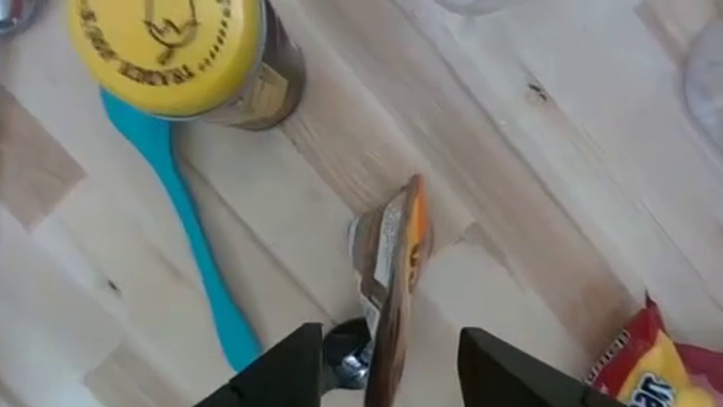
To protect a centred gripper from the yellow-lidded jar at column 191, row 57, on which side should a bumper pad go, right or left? left
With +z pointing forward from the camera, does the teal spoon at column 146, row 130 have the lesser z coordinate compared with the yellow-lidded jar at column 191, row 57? no
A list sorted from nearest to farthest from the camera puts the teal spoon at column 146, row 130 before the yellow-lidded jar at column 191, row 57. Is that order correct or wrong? wrong
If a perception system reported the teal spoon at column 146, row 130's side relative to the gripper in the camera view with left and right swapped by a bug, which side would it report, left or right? right
